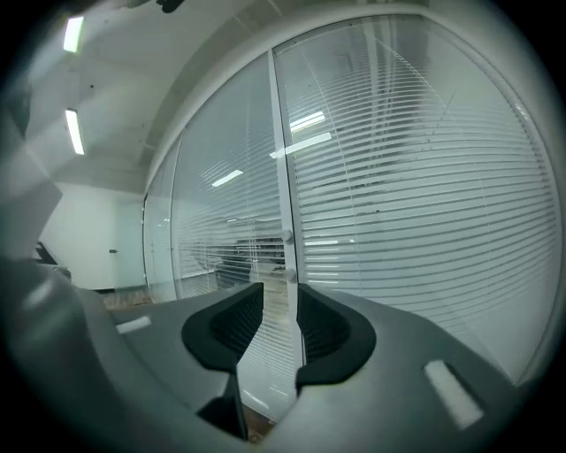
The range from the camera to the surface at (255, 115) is 44.9 centimetres.
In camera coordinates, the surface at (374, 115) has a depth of 23.2 centimetres.
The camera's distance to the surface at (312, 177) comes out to 31.4 centimetres.
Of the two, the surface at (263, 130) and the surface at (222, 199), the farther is the surface at (222, 199).
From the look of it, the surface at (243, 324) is 8.1 centimetres from the camera.
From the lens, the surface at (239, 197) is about 47.2 centimetres away.
